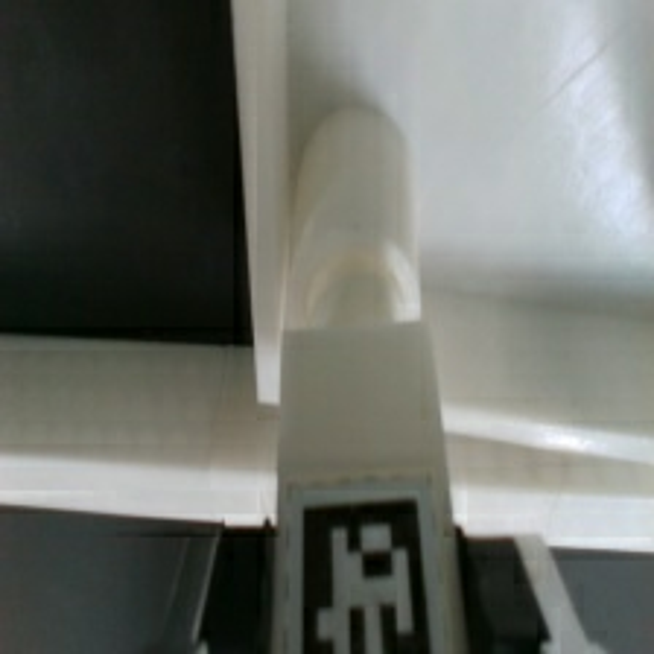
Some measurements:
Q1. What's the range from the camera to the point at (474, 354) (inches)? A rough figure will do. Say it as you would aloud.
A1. Six inches

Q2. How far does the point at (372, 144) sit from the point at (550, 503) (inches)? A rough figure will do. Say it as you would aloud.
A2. Four inches

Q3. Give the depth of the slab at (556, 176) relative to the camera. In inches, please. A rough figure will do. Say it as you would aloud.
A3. Five inches

